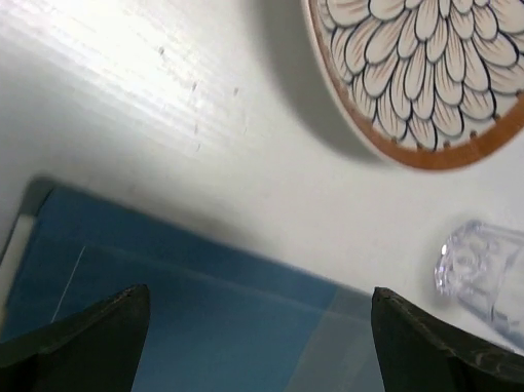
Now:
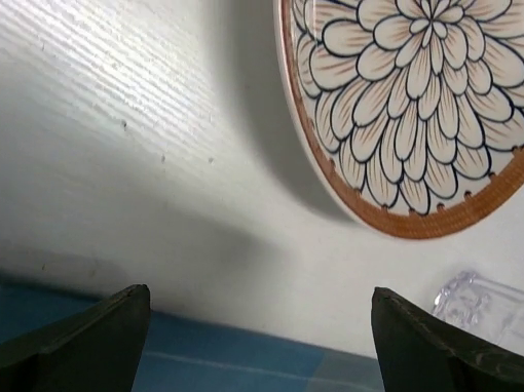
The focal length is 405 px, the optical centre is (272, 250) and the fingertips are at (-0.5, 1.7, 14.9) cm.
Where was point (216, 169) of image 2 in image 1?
[241, 99]
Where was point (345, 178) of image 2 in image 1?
[358, 108]
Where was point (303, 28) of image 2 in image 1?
out of view
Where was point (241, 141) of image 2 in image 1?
[264, 73]
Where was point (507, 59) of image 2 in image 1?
[512, 5]
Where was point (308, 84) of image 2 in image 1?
[325, 17]
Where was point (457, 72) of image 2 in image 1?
[464, 17]
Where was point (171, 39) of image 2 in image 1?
out of view
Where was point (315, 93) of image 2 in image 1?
[331, 27]
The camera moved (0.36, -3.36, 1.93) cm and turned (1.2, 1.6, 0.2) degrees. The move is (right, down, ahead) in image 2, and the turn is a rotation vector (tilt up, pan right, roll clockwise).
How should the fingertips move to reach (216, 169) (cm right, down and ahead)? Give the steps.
Same point in image 1: (241, 99)
Lens distortion: small
With the camera's turn undone = (241, 99) rotated by (-1.2, -1.6, -0.2) degrees = (229, 108)
Parallax in y = 108 - 169 = -61 px
Pixels from centre = 108 - 250 = -142 px
Depth = (focal length * move down - pixels from centre * move ahead) / parallax = (405 * (-3.36) - (-142) * 1.93) / (-61) = (-1360.8 - (-274.06)) / (-61) = -1086.74 / (-61) = 17.8 cm
Right of the camera = (x - centre x) * depth / focal length = (216 - 272) * 17.8 / 405 = -2.5 cm
Down from the camera = (y - centre y) * depth / focal length = (169 - 250) * 17.8 / 405 = -3.6 cm
From the fingertips = (right, down, depth) - fingertips = (-2.5, -3.6, 17.8) - (-0.5, 1.7, 14.9) = (-2.0, -5.3, 2.9) cm
Between the fingers? no
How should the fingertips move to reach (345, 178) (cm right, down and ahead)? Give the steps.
Same point in image 1: (358, 108)
Lens distortion: small
With the camera's turn undone = (358, 108) rotated by (-1.2, -1.6, -0.2) degrees = (345, 118)
Parallax in y = 118 - 178 = -60 px
Pixels from centre = 118 - 250 = -132 px
Depth = (focal length * move down - pixels from centre * move ahead) / parallax = (405 * (-3.36) - (-132) * 1.93) / (-60) = (-1360.8 - (-254.76)) / (-60) = -1106.04 / (-60) = 18.4 cm
Right of the camera = (x - centre x) * depth / focal length = (345 - 272) * 18.4 / 405 = 3.3 cm
Down from the camera = (y - centre y) * depth / focal length = (178 - 250) * 18.4 / 405 = -3.3 cm
From the fingertips = (right, down, depth) - fingertips = (3.3, -3.3, 18.4) - (-0.5, 1.7, 14.9) = (3.8, -5.0, 3.5) cm
Between the fingers? no
